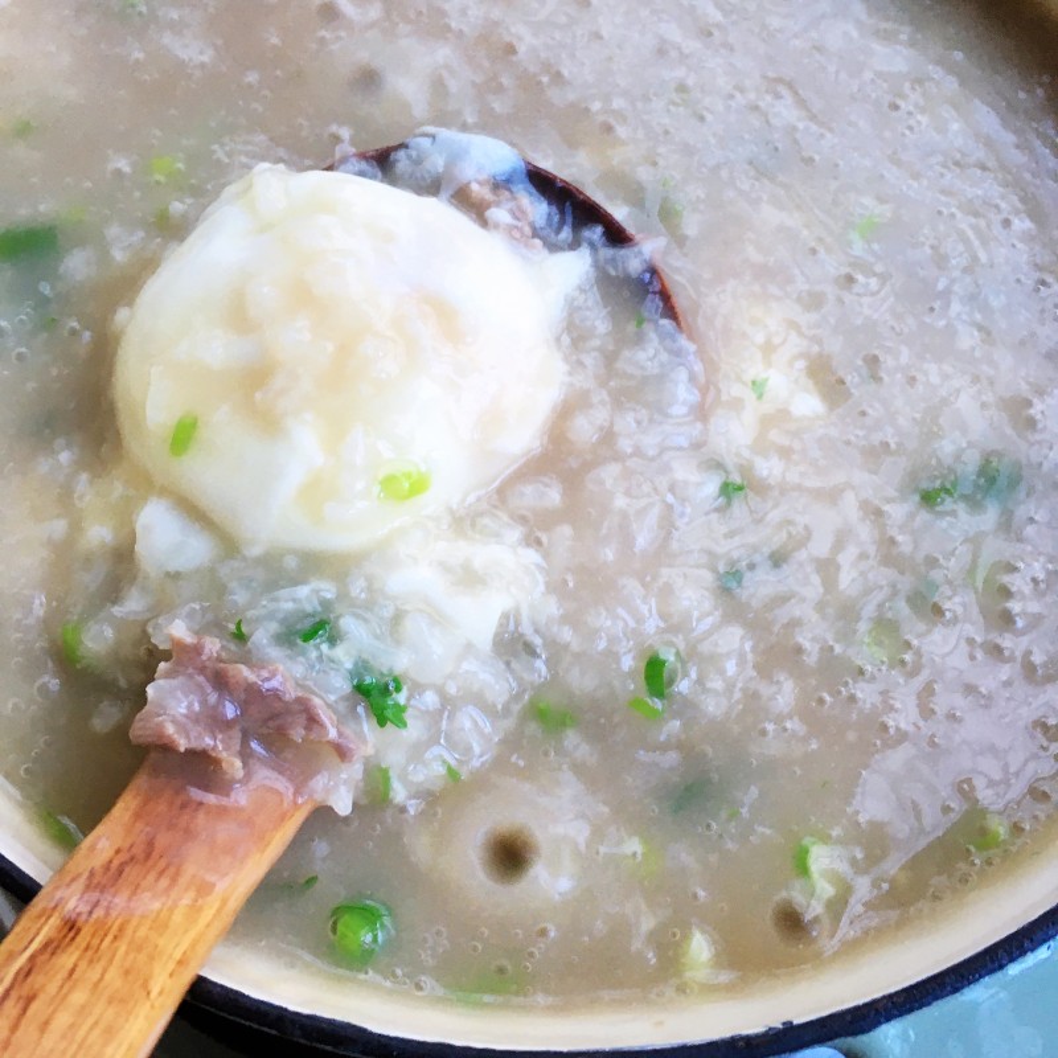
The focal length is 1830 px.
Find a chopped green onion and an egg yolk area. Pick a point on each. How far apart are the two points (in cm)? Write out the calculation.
Chopped green onion: at (361, 930), depth ≈ 23.3 cm
Egg yolk area: at (332, 360), depth ≈ 23.8 cm
Offset in the image plane ≈ 7.3 cm
Depth offset = 23.8 − 23.3 = 0.5 cm
Distance = √(offset in the image plane² + depth offset²) = √(7.3² + 0.5²) = 7.3 cm
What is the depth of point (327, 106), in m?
0.290
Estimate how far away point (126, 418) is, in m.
0.250
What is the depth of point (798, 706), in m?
0.250
